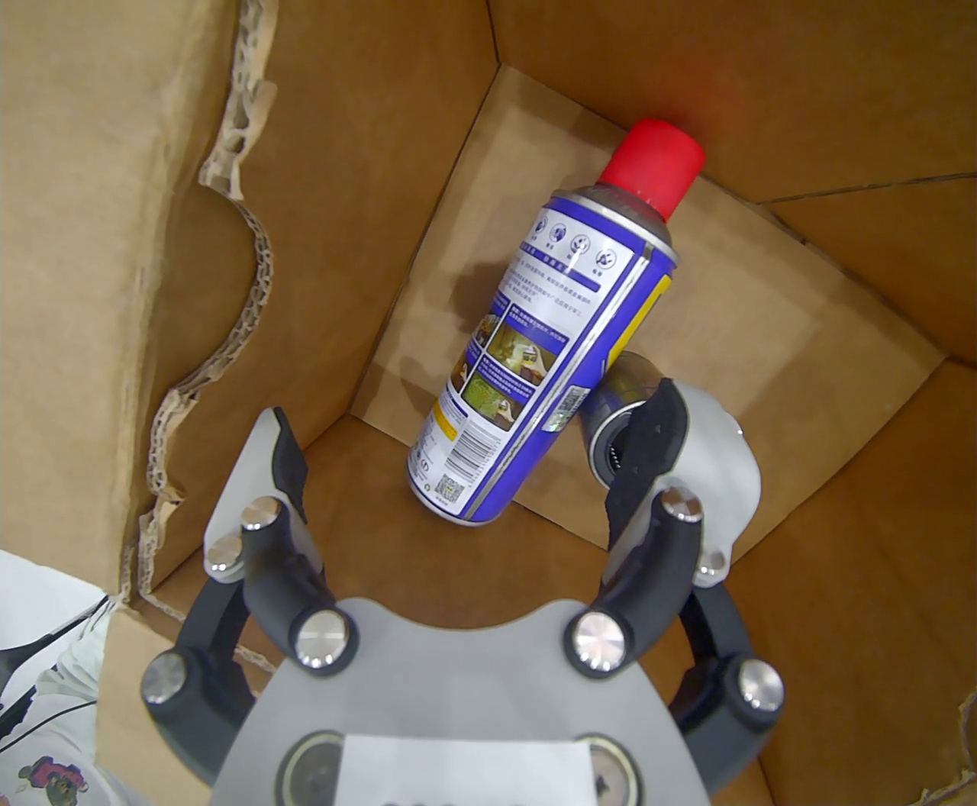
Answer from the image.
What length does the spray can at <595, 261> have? 19.5 cm
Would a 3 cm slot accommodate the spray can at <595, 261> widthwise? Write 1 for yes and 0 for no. 0
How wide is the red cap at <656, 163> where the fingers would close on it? 3.2 cm
